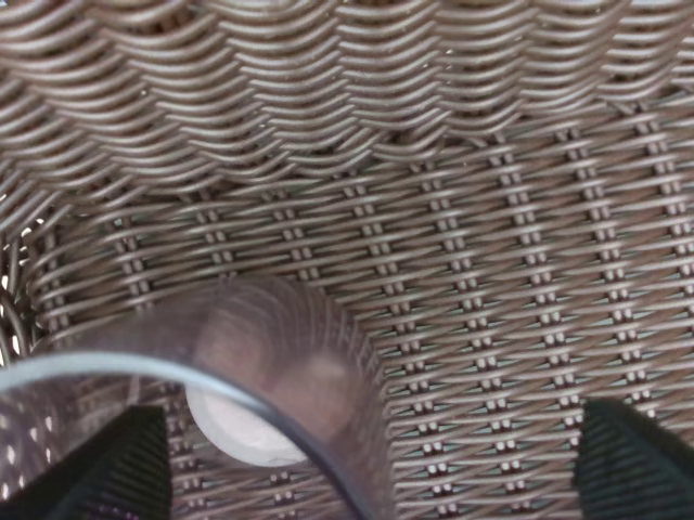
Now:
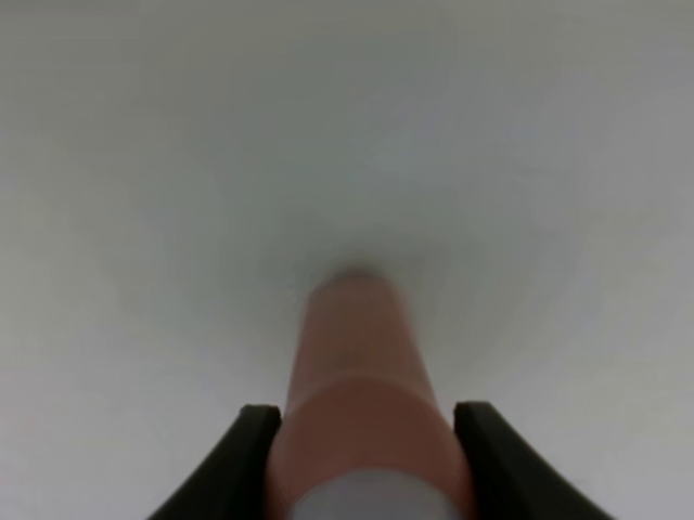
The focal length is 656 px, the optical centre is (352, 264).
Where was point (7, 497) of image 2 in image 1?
out of view
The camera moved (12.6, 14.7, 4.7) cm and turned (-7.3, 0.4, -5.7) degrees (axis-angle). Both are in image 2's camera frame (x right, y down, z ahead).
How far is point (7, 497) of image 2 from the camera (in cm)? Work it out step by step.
Same point in image 1: out of view, so can't triangulate
Depth by eye ≈ 17.9 cm
